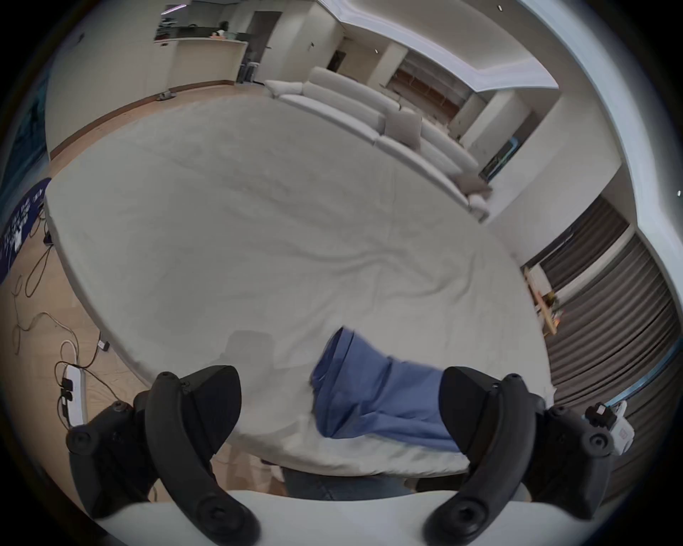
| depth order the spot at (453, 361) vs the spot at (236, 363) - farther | spot at (453, 361) |
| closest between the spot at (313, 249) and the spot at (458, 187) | spot at (313, 249) |
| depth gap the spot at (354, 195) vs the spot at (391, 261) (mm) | 78 |
